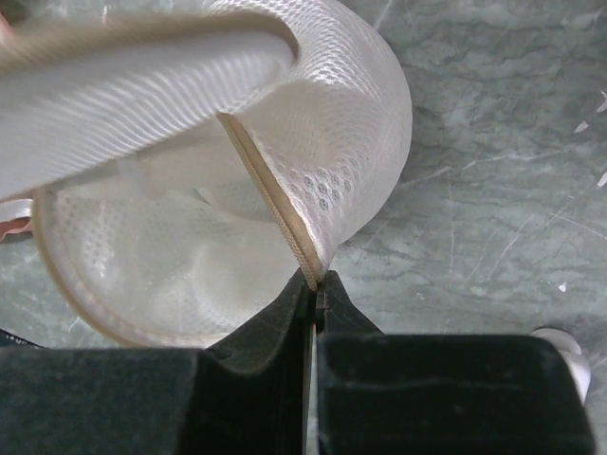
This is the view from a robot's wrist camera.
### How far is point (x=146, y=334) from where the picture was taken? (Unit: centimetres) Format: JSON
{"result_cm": 19.2}

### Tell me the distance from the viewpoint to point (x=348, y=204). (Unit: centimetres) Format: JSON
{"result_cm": 13.6}

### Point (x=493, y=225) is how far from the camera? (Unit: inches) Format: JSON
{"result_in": 9.5}

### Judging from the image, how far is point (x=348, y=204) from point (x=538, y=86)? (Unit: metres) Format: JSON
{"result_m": 0.153}

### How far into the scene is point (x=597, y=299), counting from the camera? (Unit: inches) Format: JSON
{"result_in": 9.1}

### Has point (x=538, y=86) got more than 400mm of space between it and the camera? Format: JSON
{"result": false}

